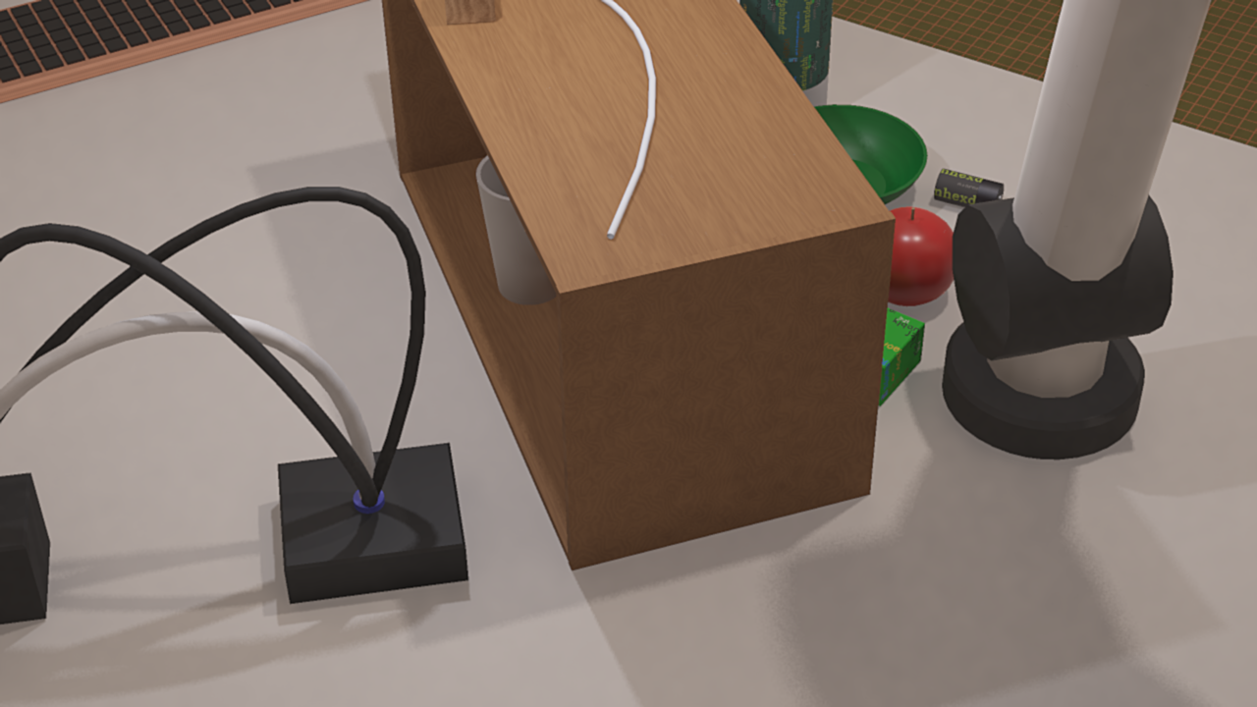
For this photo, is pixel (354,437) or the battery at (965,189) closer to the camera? pixel (354,437)
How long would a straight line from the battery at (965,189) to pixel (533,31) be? 0.40 meters
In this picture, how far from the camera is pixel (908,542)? 1.38 meters
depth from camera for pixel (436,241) 1.62 meters
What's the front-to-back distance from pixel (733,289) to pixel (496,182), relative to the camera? 0.29 meters
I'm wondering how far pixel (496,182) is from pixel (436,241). 0.10 meters
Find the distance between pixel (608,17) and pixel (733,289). 0.28 meters
